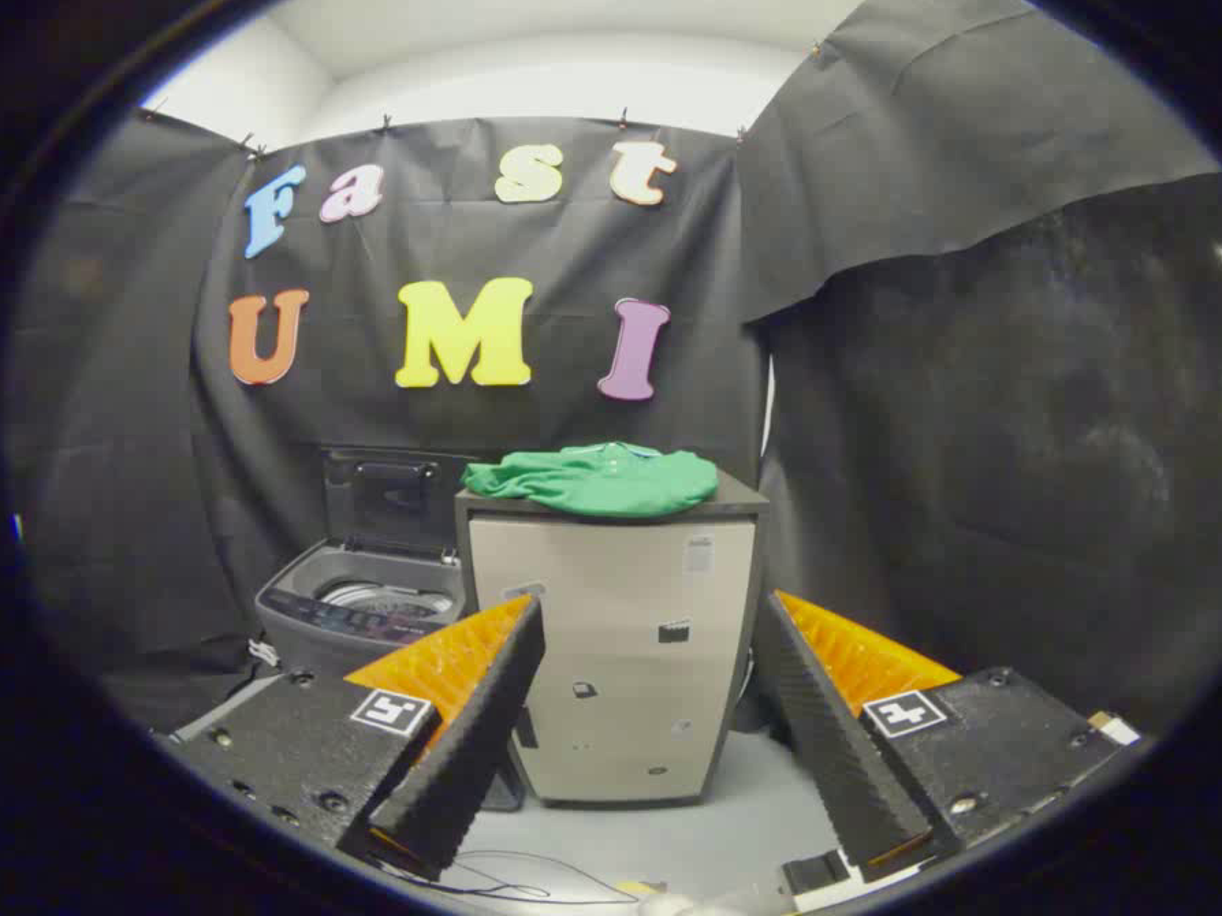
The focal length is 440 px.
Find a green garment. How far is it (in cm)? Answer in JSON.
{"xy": [603, 480], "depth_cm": 54.9}
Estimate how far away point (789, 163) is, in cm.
83.1
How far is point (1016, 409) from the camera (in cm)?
43.7
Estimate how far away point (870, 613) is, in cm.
72.3
